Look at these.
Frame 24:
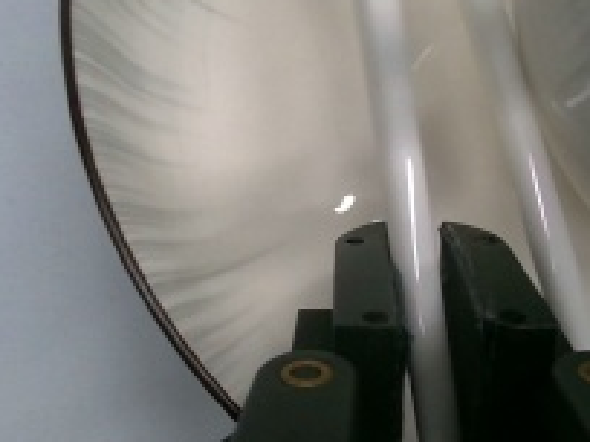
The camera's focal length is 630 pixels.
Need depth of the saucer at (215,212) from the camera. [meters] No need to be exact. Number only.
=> 0.11
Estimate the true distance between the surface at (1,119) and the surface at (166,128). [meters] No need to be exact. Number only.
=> 0.03
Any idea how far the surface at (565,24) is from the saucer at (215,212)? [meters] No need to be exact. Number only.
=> 0.06
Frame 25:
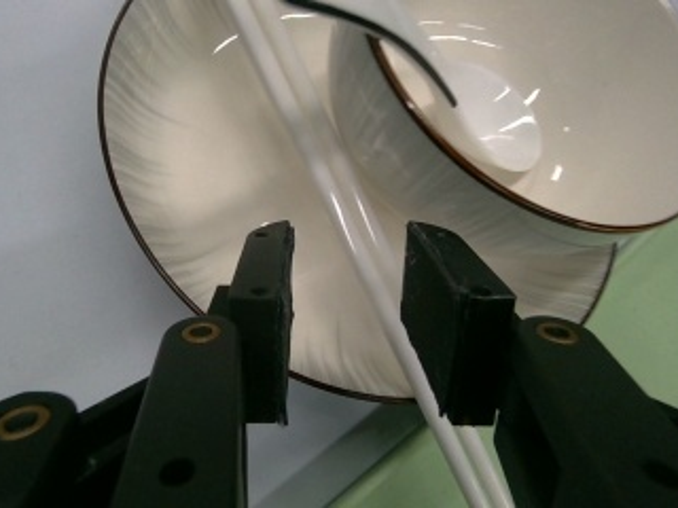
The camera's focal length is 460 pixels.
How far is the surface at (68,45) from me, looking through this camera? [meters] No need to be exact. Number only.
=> 0.16
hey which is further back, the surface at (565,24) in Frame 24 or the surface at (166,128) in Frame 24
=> surface at (166,128) in Frame 24
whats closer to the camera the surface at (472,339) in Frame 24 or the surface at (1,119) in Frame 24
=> surface at (472,339) in Frame 24
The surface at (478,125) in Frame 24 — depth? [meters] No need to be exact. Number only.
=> 0.12
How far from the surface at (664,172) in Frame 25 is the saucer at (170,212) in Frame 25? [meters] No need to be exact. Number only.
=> 0.14
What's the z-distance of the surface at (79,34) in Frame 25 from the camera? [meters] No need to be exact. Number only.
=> 0.16
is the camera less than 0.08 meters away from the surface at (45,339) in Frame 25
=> No
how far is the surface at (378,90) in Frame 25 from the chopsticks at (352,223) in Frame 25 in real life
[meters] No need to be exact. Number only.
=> 0.03
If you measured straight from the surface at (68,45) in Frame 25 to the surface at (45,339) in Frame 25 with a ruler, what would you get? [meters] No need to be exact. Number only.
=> 0.11
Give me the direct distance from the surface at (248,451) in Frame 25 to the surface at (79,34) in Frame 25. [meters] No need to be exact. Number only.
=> 0.16
